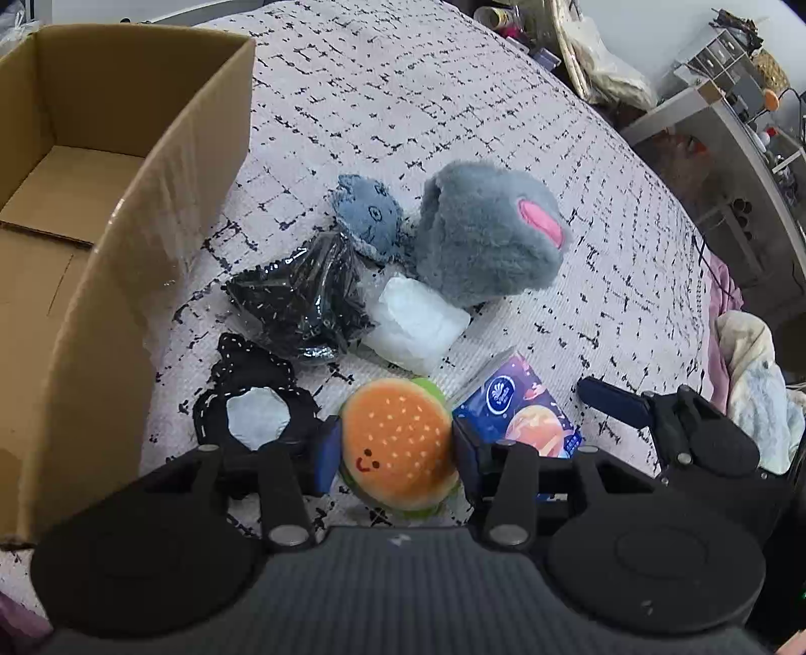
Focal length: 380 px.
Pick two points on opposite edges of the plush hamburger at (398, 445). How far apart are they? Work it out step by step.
Physical span ≈ 5.2 cm
Edges: (397, 378), (400, 514)
Span in pixels = √((400 - 397)² + (514 - 378)²) = 136 px
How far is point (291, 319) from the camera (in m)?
0.15
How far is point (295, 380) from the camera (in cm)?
17.0
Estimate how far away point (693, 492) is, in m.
0.11
